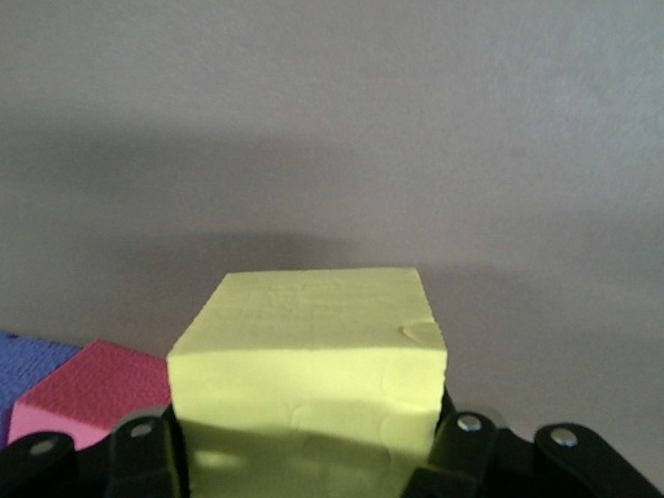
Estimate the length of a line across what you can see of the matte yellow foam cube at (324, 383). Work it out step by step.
Physical size: about 6.3 cm
Endpoints: (170, 383), (442, 383)
Apparent size = 442 - 170 = 272 px
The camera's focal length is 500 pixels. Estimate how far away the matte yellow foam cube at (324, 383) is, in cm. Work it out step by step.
Depth = focal length * physical size / apparent size = 500 * 6.3 / 272 = 11.6 cm
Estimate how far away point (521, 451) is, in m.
0.104
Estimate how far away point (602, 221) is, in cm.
23.2
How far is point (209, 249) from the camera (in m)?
0.247
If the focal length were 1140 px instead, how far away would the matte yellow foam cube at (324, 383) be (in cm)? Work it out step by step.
Depth = focal length * physical size / apparent size = 1140 * 6.3 / 272 = 26.4 cm
